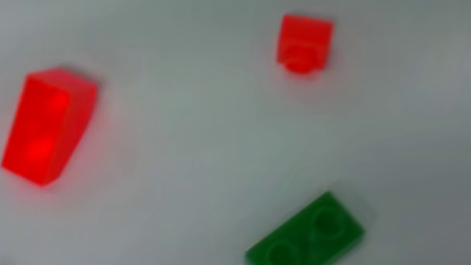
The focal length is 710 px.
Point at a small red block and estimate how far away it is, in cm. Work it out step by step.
Location: (303, 42)
Edge pixels: (299, 75), (307, 16)
Size in the image = sqrt((307 - 299)**2 + (75 - 16)**2) = 60 px
Real size ~ 1.9 cm
Distance = focal length * real size / size in the image = 710 * 1.9 / 60 = 22.5 cm
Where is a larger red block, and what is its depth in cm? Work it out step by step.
Location: (46, 126)
Edge pixels: (27, 181), (68, 70)
Size in the image = sqrt((68 - 27)**2 + (181 - 70)**2) = 118 px
Real size ~ 3.7 cm
Distance = focal length * real size / size in the image = 710 * 3.7 / 118 = 22.3 cm
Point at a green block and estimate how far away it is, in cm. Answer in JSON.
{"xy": [303, 245], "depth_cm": 20.1}
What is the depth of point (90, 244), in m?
0.214
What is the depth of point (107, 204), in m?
0.219
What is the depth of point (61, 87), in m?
0.212
